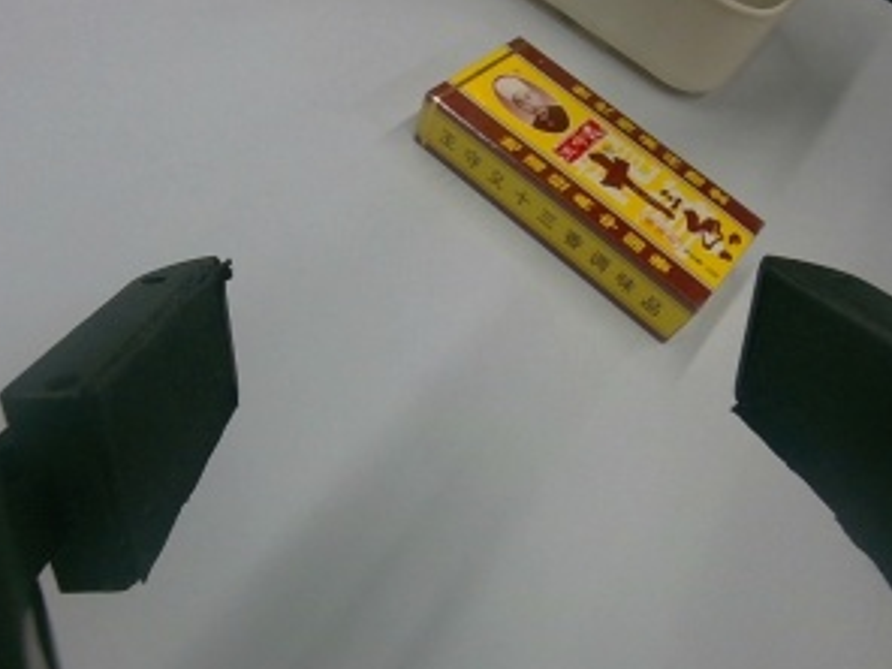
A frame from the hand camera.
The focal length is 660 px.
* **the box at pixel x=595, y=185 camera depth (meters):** 0.227
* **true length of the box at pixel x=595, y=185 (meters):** 0.119
